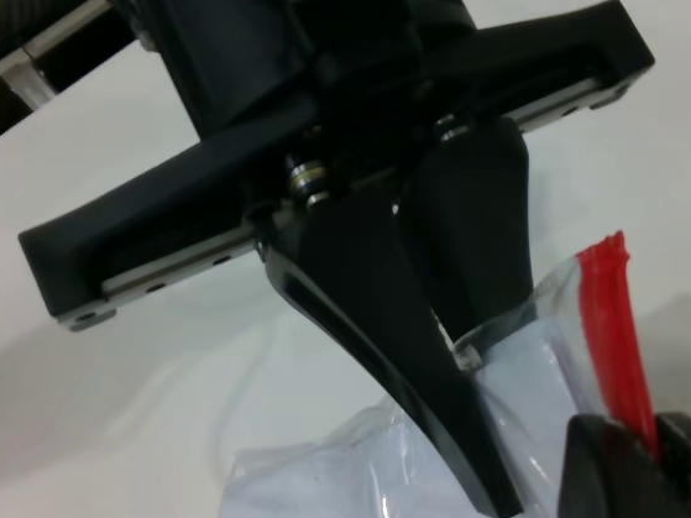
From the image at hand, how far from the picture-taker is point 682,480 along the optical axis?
0.12 m

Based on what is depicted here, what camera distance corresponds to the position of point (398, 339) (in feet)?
0.47

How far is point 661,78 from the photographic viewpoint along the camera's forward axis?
34.5 centimetres

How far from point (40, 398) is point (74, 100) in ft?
1.03

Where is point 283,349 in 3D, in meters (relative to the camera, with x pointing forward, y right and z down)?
(0.351, -0.029, 0.042)

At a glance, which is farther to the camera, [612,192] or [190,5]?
[612,192]

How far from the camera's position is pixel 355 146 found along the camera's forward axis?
15.8 centimetres

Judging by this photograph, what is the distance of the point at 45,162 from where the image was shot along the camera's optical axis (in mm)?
595

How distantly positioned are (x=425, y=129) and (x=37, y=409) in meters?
0.33

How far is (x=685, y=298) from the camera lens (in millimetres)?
274

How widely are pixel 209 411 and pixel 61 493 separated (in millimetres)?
86

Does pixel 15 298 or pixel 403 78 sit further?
pixel 15 298

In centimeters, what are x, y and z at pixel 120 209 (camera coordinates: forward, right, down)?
(14.5, -4.3, -1.0)

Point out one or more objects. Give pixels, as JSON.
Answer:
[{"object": "red strip", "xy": [613, 330]}]

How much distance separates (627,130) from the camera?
0.34 metres

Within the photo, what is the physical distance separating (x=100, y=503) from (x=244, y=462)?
0.08 metres

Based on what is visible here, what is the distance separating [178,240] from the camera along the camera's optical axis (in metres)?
0.15

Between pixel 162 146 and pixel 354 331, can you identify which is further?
pixel 162 146
